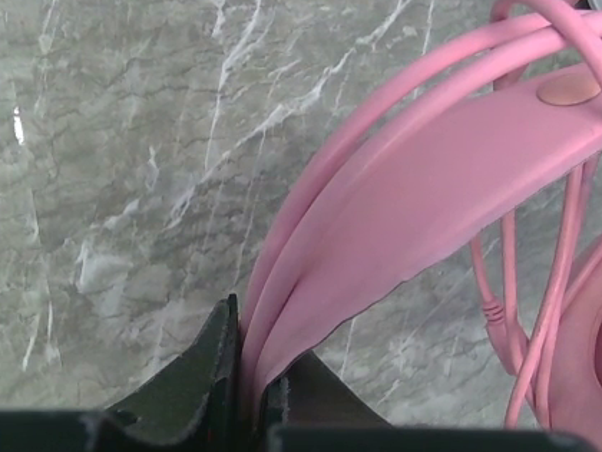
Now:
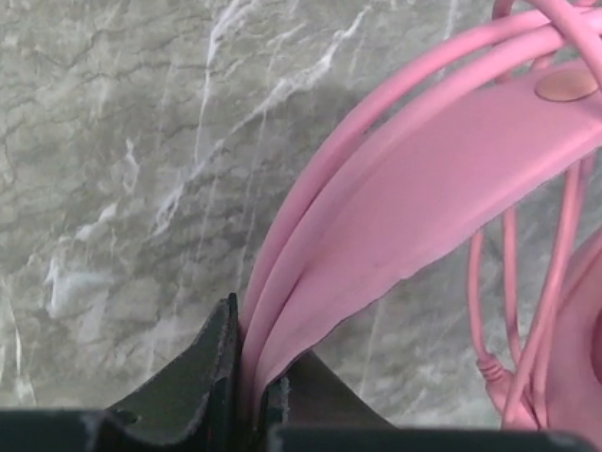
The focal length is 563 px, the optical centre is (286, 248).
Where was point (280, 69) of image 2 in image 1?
[278, 96]
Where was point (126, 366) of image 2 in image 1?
[139, 339]
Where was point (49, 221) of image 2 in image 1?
[83, 211]
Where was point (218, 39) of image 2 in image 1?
[228, 69]
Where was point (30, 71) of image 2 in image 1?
[76, 87]
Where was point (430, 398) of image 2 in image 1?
[402, 389]
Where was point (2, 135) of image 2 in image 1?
[50, 138]
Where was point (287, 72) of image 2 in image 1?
[284, 99]
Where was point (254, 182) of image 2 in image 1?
[253, 189]
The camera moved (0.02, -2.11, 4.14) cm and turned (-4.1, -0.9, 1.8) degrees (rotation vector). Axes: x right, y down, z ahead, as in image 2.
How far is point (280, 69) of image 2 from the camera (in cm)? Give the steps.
Match in image 1: (278, 96)
Lens distortion: small
Without the rotation = (278, 96) rotated by (4.1, 0.9, -1.8) degrees = (281, 52)
Shift in y = 52 − 69 = -17 px
Pixels from centre = 52 − 248 = -196 px
Depth = (focal length × move down − pixels from centre × move ahead) / shift = (563 × (-2.11) − (-196) × 4.14) / (-17) = (-1187.93 − (-811.44)) / (-17) = -376.49 / (-17) = 22.1 cm
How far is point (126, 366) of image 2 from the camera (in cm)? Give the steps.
Match in image 1: (139, 339)
Lens distortion: small
Without the rotation = (139, 339) rotated by (4.1, 0.9, -1.8) degrees = (152, 302)
Shift in y = 302 − 366 = -64 px
Pixels from centre = 302 − 248 = 54 px
Depth = (focal length × move down − pixels from centre × move ahead) / shift = (563 × (-2.11) − 54 × 4.14) / (-64) = (-1187.93 − 223.56) / (-64) = -1411.49 / (-64) = 22.1 cm
